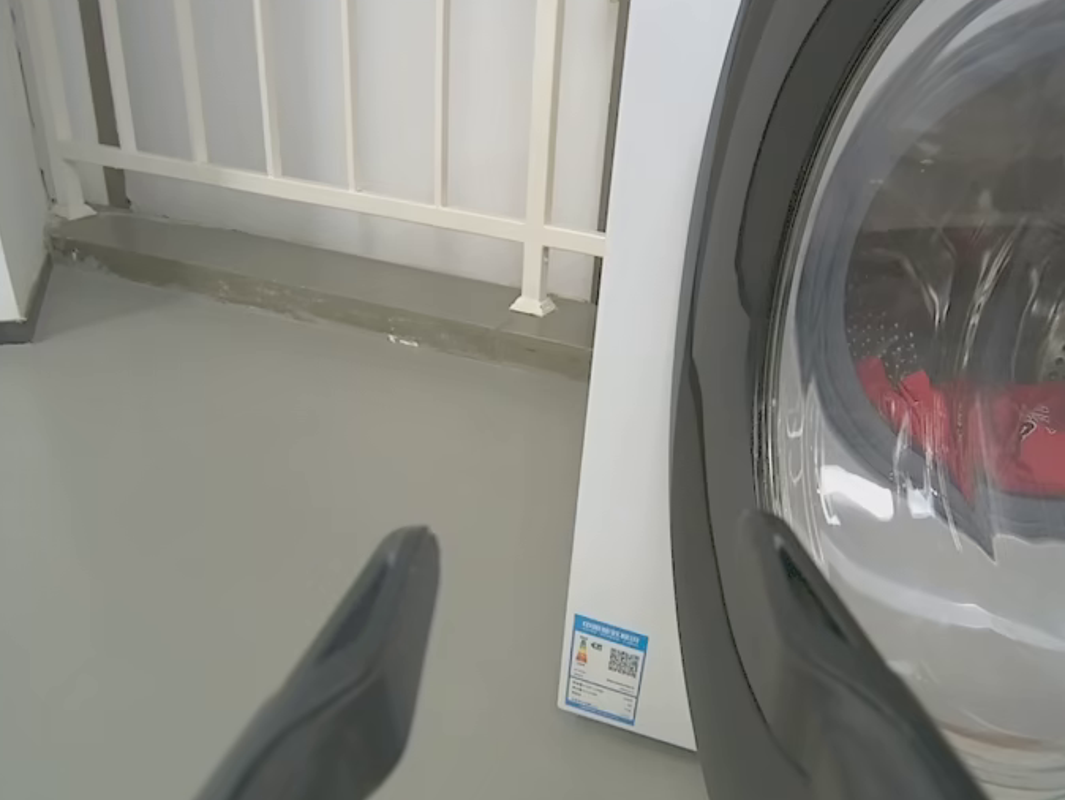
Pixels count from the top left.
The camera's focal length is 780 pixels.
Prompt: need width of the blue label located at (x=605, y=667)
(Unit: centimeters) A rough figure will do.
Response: 6 cm or so.

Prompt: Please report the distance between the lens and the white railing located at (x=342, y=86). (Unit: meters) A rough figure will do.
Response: I'd say 1.18 m.

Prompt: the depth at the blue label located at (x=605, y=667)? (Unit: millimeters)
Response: About 614 mm.

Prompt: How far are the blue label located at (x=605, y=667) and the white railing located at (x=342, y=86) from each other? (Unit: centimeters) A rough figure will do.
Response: Somewhere around 98 cm.

